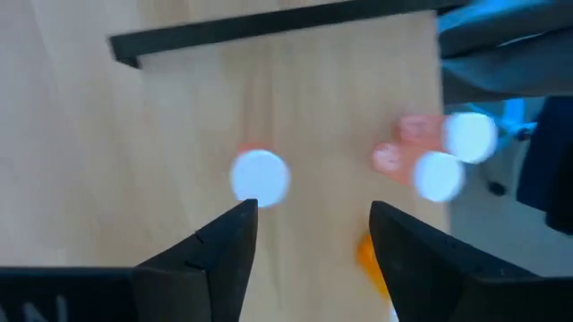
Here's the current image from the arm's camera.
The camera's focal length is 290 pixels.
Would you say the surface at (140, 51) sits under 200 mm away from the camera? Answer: Yes.
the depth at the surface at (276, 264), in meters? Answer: Approx. 0.213 m.
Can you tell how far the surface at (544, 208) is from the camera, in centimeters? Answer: Approx. 74.6 cm.
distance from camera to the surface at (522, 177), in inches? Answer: Approx. 31.7 in.
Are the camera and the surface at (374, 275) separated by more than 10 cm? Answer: Yes.
